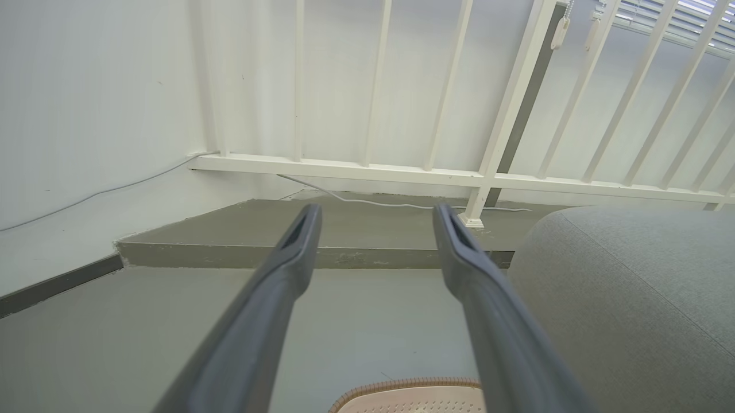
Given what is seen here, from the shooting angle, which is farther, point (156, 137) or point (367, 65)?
point (367, 65)

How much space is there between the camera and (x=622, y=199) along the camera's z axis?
99.2 cm

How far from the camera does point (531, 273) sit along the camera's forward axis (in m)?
0.58

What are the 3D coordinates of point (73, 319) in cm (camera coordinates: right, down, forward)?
(-58.9, 24.7, 52.8)

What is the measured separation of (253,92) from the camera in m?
0.75

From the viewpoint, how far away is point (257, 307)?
0.224 ft

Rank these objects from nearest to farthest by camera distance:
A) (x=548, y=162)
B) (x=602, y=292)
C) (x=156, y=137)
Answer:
(x=602, y=292), (x=156, y=137), (x=548, y=162)

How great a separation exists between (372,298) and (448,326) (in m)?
0.19

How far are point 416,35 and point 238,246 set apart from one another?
2.554 feet

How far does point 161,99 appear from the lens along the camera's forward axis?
591mm

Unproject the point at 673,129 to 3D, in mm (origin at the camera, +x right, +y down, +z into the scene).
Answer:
(1029, -225, 885)

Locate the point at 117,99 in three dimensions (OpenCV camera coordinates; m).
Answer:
(-0.487, -0.191, 0.529)

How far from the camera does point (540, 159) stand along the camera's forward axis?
1.04 m

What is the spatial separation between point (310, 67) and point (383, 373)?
816 mm

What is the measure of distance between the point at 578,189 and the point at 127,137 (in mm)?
1233

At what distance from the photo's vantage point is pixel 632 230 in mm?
478

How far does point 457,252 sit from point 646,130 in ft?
4.06

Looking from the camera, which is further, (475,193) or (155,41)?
(475,193)

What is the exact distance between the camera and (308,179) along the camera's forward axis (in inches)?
38.05

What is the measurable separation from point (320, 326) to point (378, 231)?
1.024 ft

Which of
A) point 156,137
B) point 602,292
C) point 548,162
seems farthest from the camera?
point 548,162

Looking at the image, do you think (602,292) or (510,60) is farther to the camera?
(510,60)

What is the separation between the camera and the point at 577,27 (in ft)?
2.66
